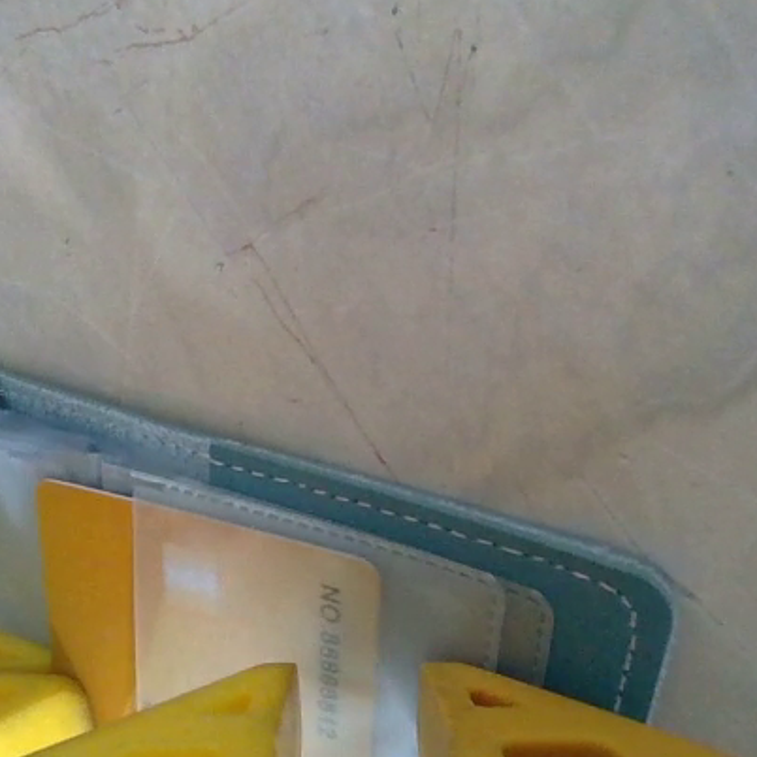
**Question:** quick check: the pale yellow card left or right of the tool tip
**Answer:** Left.

